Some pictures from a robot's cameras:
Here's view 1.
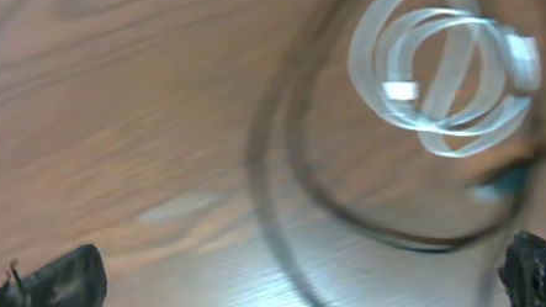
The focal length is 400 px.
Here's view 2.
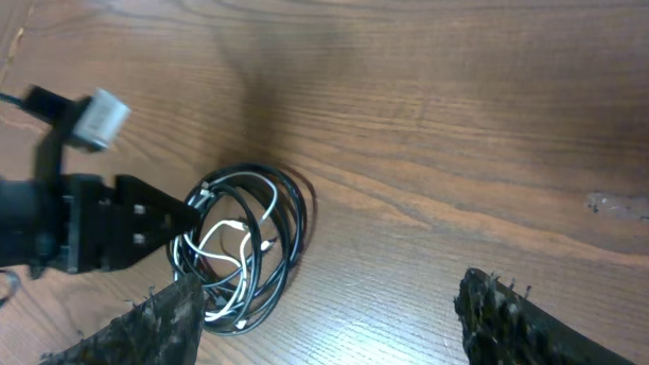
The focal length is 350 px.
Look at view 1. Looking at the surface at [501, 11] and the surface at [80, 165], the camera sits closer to the surface at [501, 11].
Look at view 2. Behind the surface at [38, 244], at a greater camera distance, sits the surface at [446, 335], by 4 centimeters.
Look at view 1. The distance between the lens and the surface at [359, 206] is 33 centimeters.
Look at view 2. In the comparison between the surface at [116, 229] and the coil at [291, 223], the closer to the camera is the surface at [116, 229].
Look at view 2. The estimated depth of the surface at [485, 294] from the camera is 8 centimeters.
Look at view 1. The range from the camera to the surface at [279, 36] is 34 centimeters.
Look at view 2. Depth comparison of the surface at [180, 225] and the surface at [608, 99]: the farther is the surface at [180, 225].
